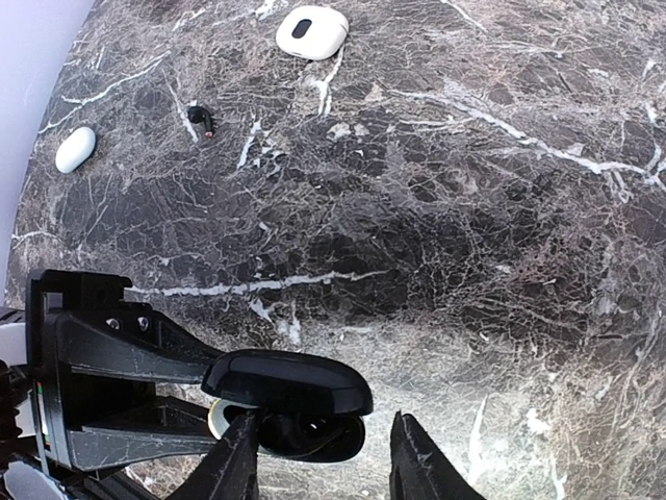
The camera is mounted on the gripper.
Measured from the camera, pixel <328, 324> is 22 cm away.
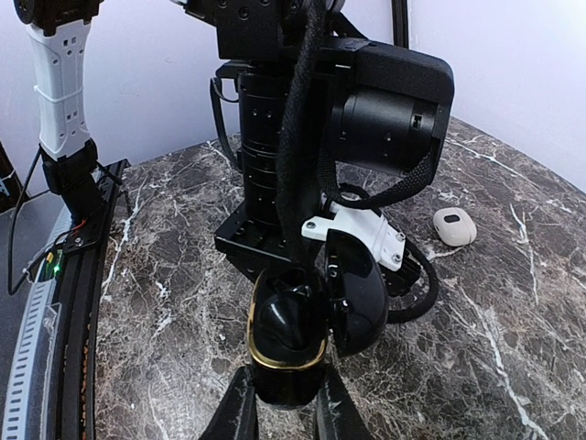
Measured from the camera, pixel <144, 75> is 56 cm away.
